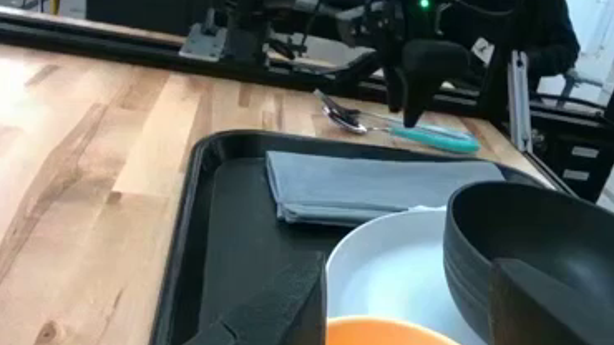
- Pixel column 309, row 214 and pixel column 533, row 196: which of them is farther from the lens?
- Pixel column 309, row 214.
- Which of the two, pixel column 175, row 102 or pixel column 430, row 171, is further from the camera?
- Pixel column 175, row 102.
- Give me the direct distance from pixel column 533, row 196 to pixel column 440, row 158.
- 20cm.
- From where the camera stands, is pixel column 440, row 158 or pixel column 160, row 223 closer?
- Pixel column 160, row 223.
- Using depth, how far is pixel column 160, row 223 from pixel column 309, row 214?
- 11cm.
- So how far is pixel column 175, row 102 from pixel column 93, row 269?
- 31cm.
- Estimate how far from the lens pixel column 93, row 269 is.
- 35cm.
